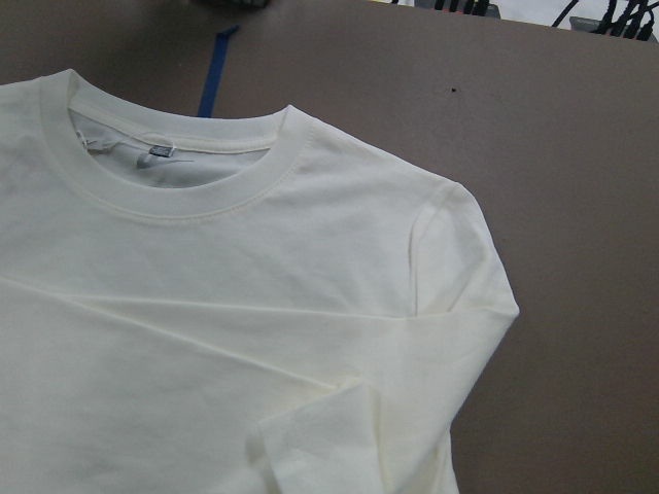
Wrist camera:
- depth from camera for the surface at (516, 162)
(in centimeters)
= 35.8
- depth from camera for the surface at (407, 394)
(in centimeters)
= 29.7
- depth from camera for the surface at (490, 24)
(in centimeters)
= 39.9
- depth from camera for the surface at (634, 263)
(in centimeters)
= 33.8
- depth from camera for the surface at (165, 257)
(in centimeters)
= 31.3
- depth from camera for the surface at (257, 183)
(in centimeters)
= 33.5
